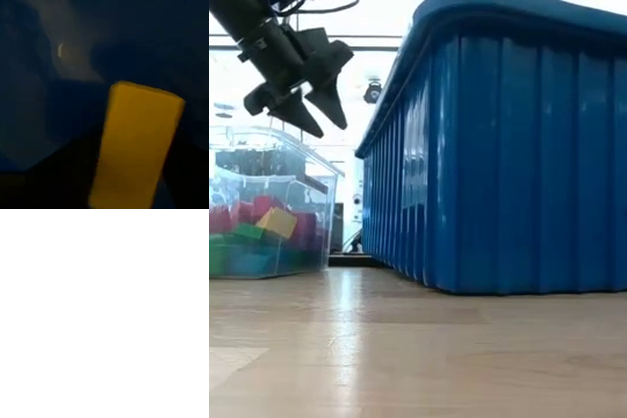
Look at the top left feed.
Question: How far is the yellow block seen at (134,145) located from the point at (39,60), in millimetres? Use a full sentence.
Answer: As the crow flies, the yellow block seen at (134,145) to the point at (39,60) is 68 millimetres.

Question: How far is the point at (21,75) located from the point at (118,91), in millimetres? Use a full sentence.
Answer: As the crow flies, the point at (21,75) to the point at (118,91) is 58 millimetres.

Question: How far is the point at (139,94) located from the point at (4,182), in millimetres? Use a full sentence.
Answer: As the crow flies, the point at (139,94) to the point at (4,182) is 61 millimetres.

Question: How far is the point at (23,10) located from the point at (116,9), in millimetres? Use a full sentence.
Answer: As the crow flies, the point at (23,10) to the point at (116,9) is 49 millimetres.

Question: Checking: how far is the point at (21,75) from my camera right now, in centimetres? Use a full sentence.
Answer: Along the camera's viewing axis, the point at (21,75) is 10.6 centimetres out.

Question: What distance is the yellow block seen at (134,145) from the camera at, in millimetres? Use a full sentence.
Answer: From the viewpoint of this photo, the yellow block seen at (134,145) is 86 millimetres away.

